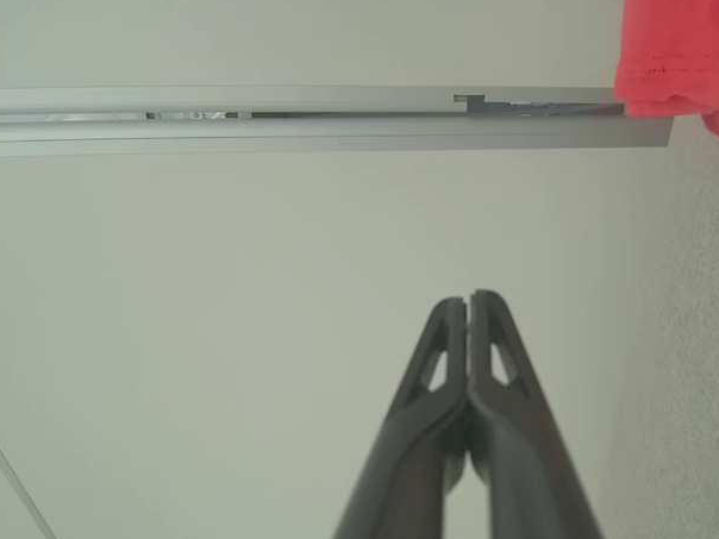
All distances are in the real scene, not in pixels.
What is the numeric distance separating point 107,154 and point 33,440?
0.488m

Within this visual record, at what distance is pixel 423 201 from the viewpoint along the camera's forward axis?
69.8cm

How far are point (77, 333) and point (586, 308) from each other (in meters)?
0.674

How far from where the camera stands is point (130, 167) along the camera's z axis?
2.410 feet

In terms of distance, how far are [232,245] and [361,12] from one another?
32.1 cm

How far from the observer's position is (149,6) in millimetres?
647

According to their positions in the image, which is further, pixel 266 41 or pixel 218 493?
pixel 218 493

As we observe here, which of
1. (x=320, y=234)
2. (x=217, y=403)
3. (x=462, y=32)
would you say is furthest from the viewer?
(x=217, y=403)

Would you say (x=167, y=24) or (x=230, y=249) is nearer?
(x=167, y=24)

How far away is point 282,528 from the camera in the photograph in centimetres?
97.8

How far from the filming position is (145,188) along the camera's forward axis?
745mm

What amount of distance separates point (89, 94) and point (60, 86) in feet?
0.111

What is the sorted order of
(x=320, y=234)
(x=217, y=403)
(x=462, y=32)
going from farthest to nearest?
(x=217, y=403)
(x=320, y=234)
(x=462, y=32)

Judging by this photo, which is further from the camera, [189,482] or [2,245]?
[189,482]

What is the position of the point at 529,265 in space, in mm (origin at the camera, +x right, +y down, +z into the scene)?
(210, -4, 711)

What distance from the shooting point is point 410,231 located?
2.354 ft

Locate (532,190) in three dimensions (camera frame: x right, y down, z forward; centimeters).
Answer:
(20.3, -9.3, 66.9)

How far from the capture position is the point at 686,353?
29.8cm

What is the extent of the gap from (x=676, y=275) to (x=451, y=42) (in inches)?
15.35

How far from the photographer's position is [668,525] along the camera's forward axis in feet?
1.047

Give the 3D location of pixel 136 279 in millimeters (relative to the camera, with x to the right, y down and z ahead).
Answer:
(-278, 12, 803)

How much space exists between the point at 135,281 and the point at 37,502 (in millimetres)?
470

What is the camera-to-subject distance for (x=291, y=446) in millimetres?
898
